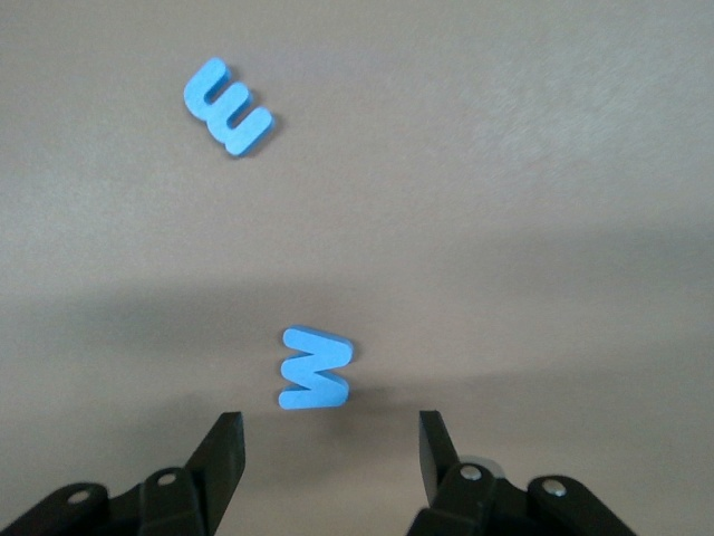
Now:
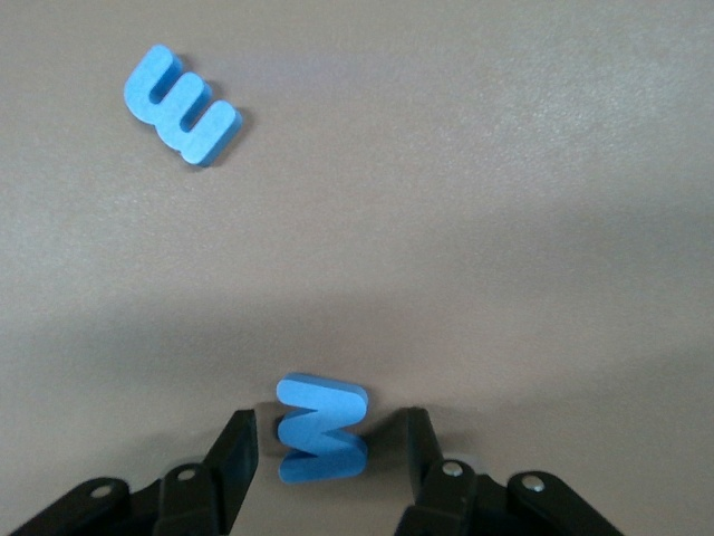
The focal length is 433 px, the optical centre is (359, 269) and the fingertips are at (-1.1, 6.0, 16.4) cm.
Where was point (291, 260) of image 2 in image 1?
[303, 237]
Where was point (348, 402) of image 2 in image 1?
[338, 350]
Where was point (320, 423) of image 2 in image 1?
[314, 364]
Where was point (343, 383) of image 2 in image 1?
[335, 335]
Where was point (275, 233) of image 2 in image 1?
[292, 215]
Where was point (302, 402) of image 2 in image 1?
[302, 347]
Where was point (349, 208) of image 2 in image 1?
[352, 200]
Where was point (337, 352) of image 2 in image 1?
[333, 311]
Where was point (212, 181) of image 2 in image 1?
[246, 168]
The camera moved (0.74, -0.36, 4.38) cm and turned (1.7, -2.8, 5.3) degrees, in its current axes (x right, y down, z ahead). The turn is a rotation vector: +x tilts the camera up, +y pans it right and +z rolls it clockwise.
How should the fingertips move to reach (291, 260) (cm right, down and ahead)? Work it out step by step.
In image 1: (303, 237)
Lens distortion: small
Corrected for the turn = (303, 237) rotated by (-1.7, 2.8, -5.3) degrees = (322, 254)
Parallax in x = 322 − 291 = 31 px
Pixels from centre = 322 − 359 = -37 px
Depth = (focal length × move right − pixels from centre × move ahead) ÷ parallax = (433 × 0.74 − (-37) × 4.38) ÷ 31 = (320.42 − (-162.06)) ÷ 31 = 482.48 ÷ 31 = 15.6 cm
Right of the camera = (x − centre x) × depth ÷ focal length = (291 − 359) × 15.6 ÷ 433 = -2.4 cm
Down from the camera = (y − centre y) × depth ÷ focal length = (260 − 269) × 15.6 ÷ 433 = -0.3 cm
Offset = (right, down, depth) − fingertips = (-2.4, -0.3, 15.6) − (-1.1, 6.0, 16.4) = (-1.3, -6.3, -0.8) cm
Would the fingertips close on that exact spot? no
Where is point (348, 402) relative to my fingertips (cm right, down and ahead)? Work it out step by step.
In image 1: (338, 350)
Lens distortion: small
Corrected for the turn = (338, 350) rotated by (-1.7, 2.8, -5.3) degrees = (367, 364)
Parallax in y = 364 − 402 = -38 px
Pixels from centre = 364 − 269 = 95 px
Depth = (focal length × move down − pixels from centre × move ahead) ÷ parallax = (433 × (-0.36) − 95 × 4.38) ÷ (-38) = (-155.88 − 416.1) ÷ (-38) = -571.98 ÷ (-38) = 15.1 cm
Right of the camera = (x − centre x) × depth ÷ focal length = (348 − 359) × 15.1 ÷ 433 = -0.4 cm
Down from the camera = (y − centre y) × depth ÷ focal length = (402 − 269) × 15.1 ÷ 433 = 4.6 cm
Offset = (right, down, depth) − fingertips = (-0.4, 4.6, 15.1) − (-1.1, 6.0, 16.4) = (0.7, -1.4, -1.3) cm
Would the fingertips close on that exact spot? maybe
